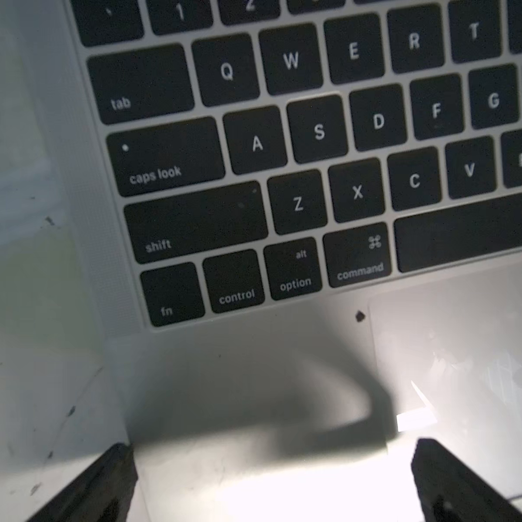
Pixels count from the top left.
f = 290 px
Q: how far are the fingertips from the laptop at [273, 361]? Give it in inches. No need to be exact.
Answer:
1 in.
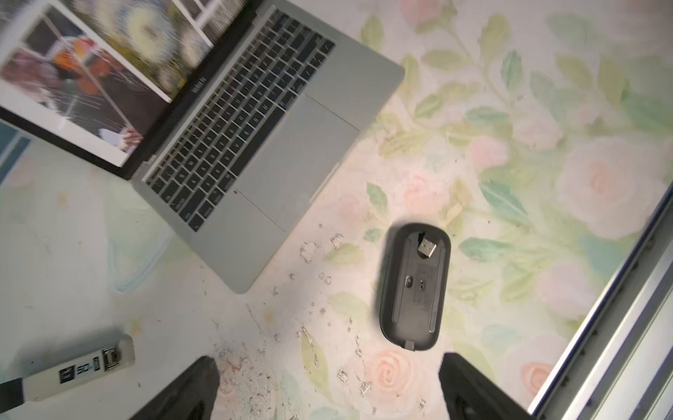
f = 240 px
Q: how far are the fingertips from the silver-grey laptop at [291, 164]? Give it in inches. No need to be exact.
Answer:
9 in.
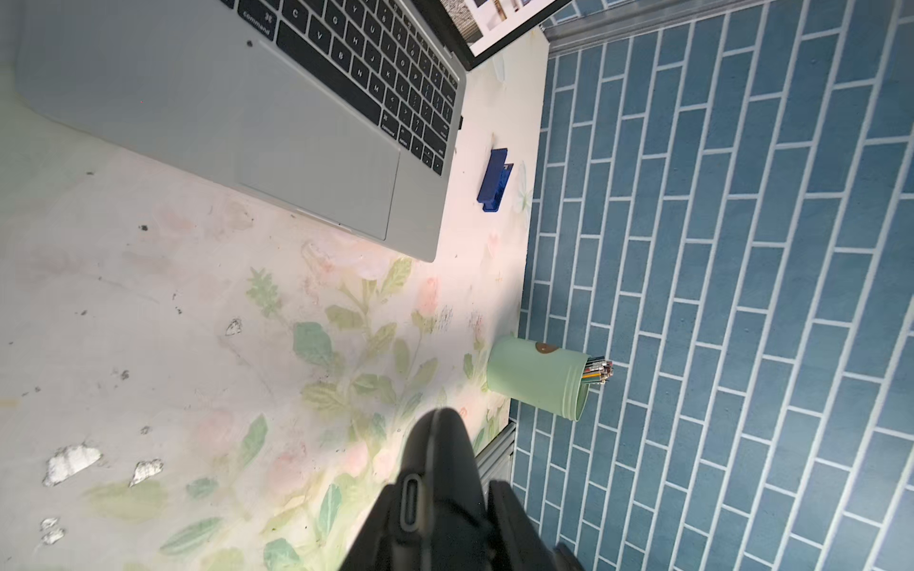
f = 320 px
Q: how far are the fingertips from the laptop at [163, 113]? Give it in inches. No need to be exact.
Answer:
9 in.
